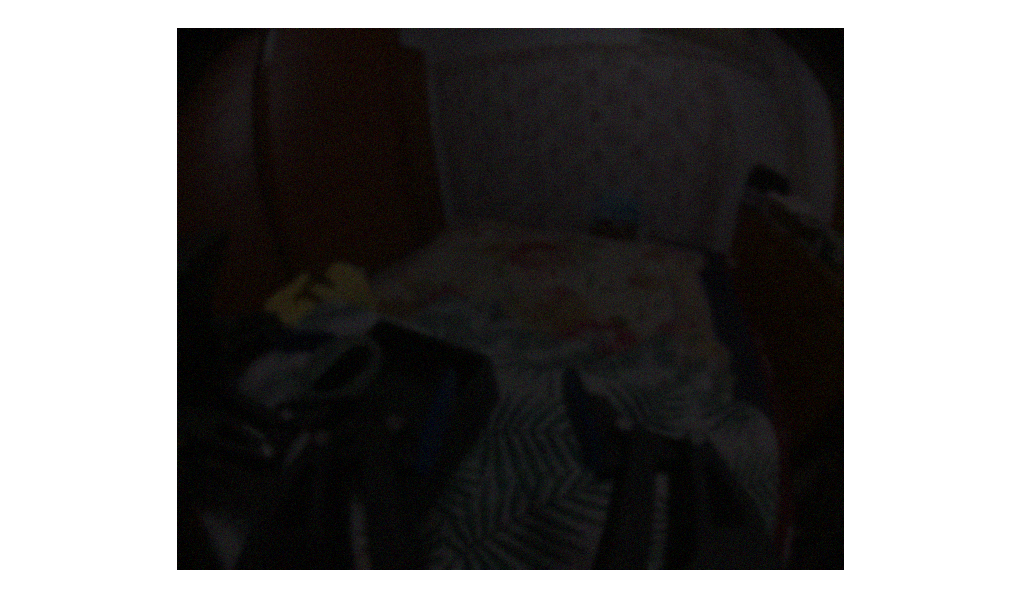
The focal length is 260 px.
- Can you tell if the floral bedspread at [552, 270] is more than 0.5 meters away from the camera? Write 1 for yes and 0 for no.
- 1
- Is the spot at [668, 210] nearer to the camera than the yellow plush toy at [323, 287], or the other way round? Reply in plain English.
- Measured from the camera, the closer of the yellow plush toy at [323, 287] and the spot at [668, 210] is the yellow plush toy at [323, 287].
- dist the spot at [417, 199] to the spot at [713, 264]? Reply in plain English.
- The Euclidean distance from the spot at [417, 199] to the spot at [713, 264] measures 1.52 meters.
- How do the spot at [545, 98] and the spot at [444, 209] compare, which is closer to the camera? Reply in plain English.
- Of the spot at [545, 98] and the spot at [444, 209], the one in front from the camera's view is the spot at [545, 98].
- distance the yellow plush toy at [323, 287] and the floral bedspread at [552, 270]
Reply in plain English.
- The floral bedspread at [552, 270] lies at a distance from the yellow plush toy at [323, 287] of about 0.80 meters.
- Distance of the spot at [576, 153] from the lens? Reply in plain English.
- From where the picture was taken, the spot at [576, 153] is about 1.57 meters away.
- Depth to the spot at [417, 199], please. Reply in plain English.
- The image puts the spot at [417, 199] at a depth of 1.22 meters.
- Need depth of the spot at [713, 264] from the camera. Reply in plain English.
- The z-distance from the camera to the spot at [713, 264] is 0.90 meters.
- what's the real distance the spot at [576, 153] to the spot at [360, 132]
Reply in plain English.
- As the crow flies, the spot at [576, 153] to the spot at [360, 132] is 1.43 meters.
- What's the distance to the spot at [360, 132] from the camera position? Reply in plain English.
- The spot at [360, 132] appears at a camera distance of 0.77 meters.
